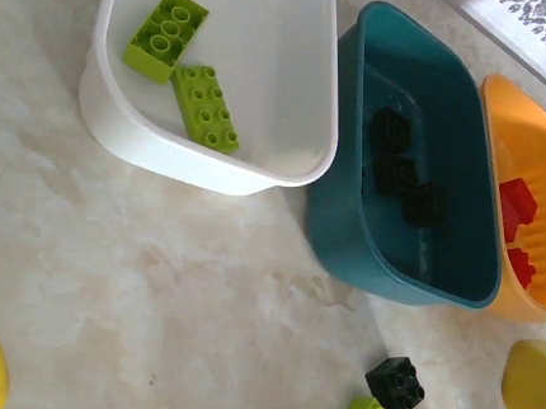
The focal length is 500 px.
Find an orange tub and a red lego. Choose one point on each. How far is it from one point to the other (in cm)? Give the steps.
Orange tub: pixel (528, 144), depth ≈ 57.6 cm
Red lego: pixel (514, 189), depth ≈ 52.2 cm
Difference across the image ≈ 6.9 cm
Depth difference = 57.6 − 52.2 = 5.4 cm
Straight-line distance = √(difference across the image² + depth difference²) = √(6.9² + 5.4²) = 8.8 cm
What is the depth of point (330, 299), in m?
0.367
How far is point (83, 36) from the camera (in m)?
0.316
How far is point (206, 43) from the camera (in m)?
0.372
